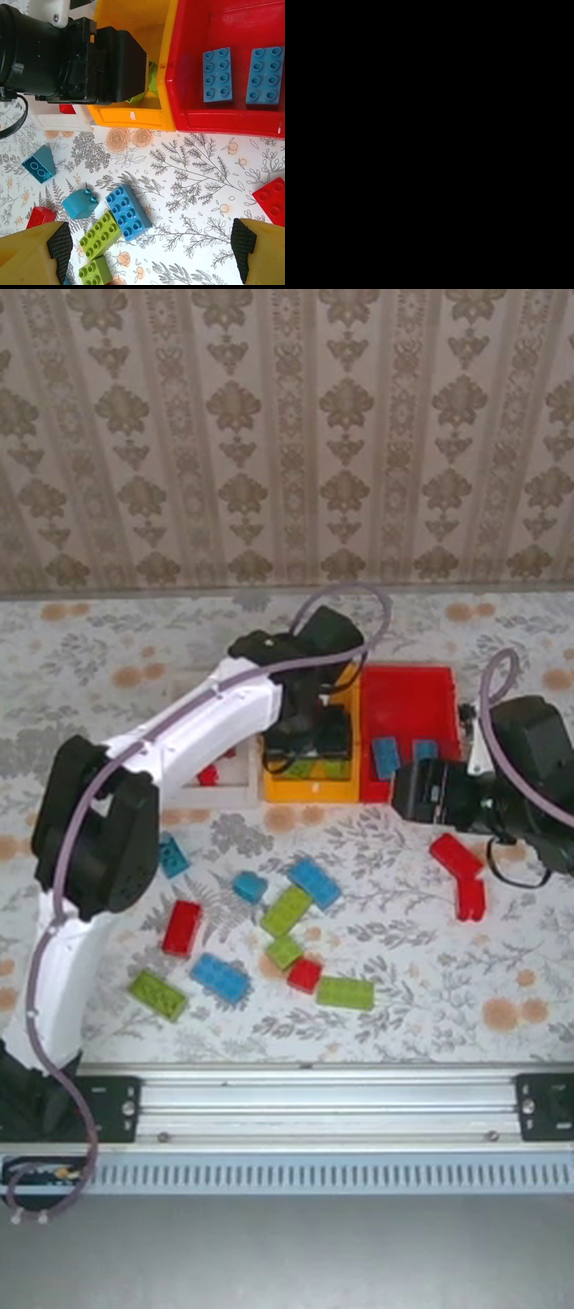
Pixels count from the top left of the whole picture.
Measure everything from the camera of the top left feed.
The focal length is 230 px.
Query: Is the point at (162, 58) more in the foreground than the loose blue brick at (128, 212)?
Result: yes
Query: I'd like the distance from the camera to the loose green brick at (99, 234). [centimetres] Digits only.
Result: 30.1
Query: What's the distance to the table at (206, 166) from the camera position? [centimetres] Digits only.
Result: 27.1
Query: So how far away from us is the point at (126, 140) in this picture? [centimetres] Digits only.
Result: 33.4
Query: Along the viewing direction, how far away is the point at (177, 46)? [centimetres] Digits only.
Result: 23.0
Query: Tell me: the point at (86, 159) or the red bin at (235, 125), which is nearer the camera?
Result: red bin at (235, 125)
